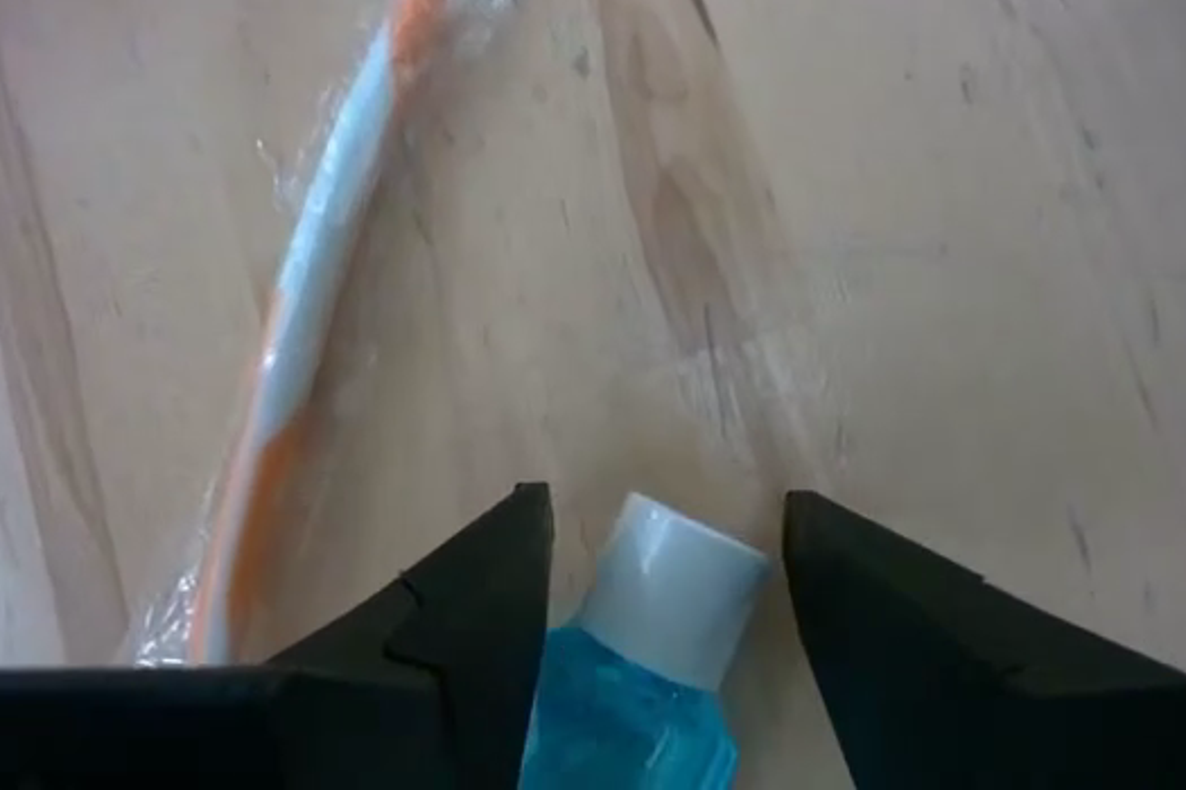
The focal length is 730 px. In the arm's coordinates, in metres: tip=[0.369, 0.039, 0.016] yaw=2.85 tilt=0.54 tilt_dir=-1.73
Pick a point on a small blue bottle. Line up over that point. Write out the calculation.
Small blue bottle: at (629, 730)
Going straight down, the gripper lands at: (670, 518)
Error right in the picture ≈ -0.007 m
Error up in the picture ≈ -0.029 m
Picture right, in the arm's axes = (cos(yaw), sin(yaw)) = (cos(2.85), sin(2.85)) = (-0.958, 0.287)
Picture up, in the arm's axes = (-sin(yaw), cos(yaw)) = (-0.287, -0.958)
Move = error right · picture right + error up · picture up = -0.007 · (-0.958, 0.287) + (-0.029) · (-0.287, -0.958) = (0.015, 0.026) m
New position = tip + move = (0.369, 0.039) + (0.015, 0.026) = (0.384, 0.065) m
Distance to move = √(0.015² + 0.026²) = 0.030 m
Lined up already (within 0.02 m)? 0.030 ≥ 0.02, so no
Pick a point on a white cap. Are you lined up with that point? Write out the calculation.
White cap: at (665, 612)
Going straight down, the gripper lands at: (670, 518)
Error right in the picture ≈ -0.001 m
Error up in the picture ≈ -0.013 m
Picture right, in the arm's axes = (cos(yaw), sin(yaw)) = (cos(2.85), sin(2.85)) = (-0.958, 0.287)
Picture up, in the arm's axes = (-sin(yaw), cos(yaw)) = (-0.287, -0.958)
Move = error right · picture right + error up · picture up = -0.001 · (-0.958, 0.287) + (-0.013) · (-0.287, -0.958) = (0.005, 0.012) m
New position = tip + move = (0.369, 0.039) + (0.005, 0.012) = (0.374, 0.051) m
Distance to move = √(0.005² + 0.012²) = 0.013 m
Lined up (within 0.02 m)? 0.013 < 0.02, so yes
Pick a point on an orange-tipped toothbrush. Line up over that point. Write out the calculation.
Orange-tipped toothbrush: at (342, 183)
Going straight down, the gripper lands at: (670, 518)
Error right in the picture ≈ -0.051 m
Error up in the picture ≈ 0.052 m
Picture right, in the arm's axes = (cos(yaw), sin(yaw)) = (cos(2.85), sin(2.85)) = (-0.958, 0.287)
Picture up, in the arm's axes = (-sin(yaw), cos(yaw)) = (-0.287, -0.958)
Move = error right · picture right + error up · picture up = -0.051 · (-0.958, 0.287) + 0.052 · (-0.287, -0.958) = (0.034, -0.064) m
New position = tip + move = (0.369, 0.039) + (0.034, -0.064) = (0.403, -0.025) m
Distance to move = √(0.034² + (-0.064)²) = 0.072 m
Lined up already (within 0.02 m)? 0.072 ≥ 0.02, so no
